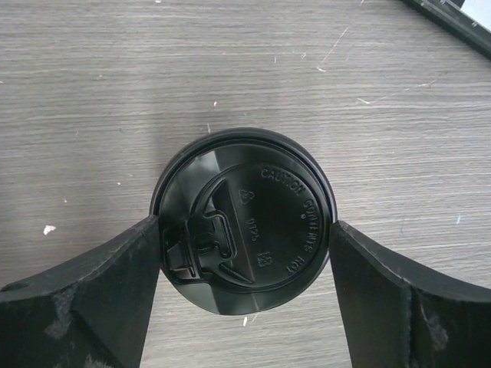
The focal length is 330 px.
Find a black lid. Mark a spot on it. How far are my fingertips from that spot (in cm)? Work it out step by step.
Where the fingertips would meet: at (246, 228), depth ≈ 14.9 cm
Black lid: at (244, 206), depth ≈ 14.4 cm
Forward = object depth − fingertip depth = 14.4 − 14.9 = -0.5 cm
Right of the fingertips ≈ -0.1 cm
Down from the fingertips ≈ -1.0 cm
Straight-line distance = √(forward² + right² + down²) = √((-0.5)² + (-0.1)² + (-1.0)²) = 1.1 cm
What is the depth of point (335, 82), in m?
0.289
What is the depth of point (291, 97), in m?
0.286
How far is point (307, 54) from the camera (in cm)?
28.3
